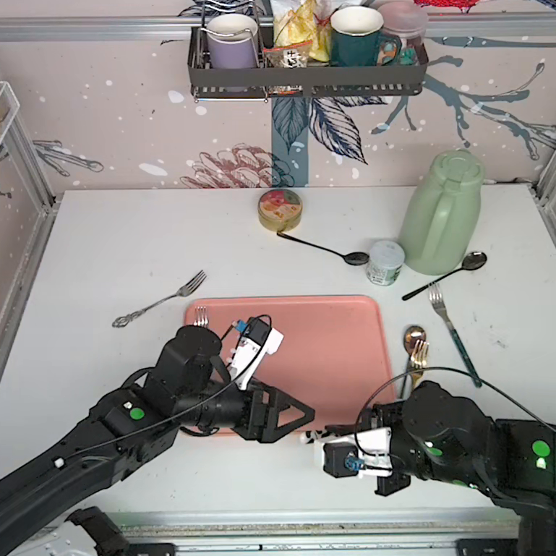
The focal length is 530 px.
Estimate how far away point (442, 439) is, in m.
0.505
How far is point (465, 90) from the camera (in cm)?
111.6
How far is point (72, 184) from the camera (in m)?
1.250
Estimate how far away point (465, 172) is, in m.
0.921
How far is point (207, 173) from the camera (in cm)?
124.9
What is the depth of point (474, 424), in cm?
50.8
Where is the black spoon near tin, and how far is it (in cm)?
(352, 257), 111.4 cm
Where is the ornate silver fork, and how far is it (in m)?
(181, 293), 1.062 m
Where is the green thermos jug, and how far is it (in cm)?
(440, 217), 91.9 cm
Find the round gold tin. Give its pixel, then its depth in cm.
(279, 211), 115.6 cm
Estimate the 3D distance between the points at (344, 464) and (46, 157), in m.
0.972
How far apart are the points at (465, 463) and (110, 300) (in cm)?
73.3
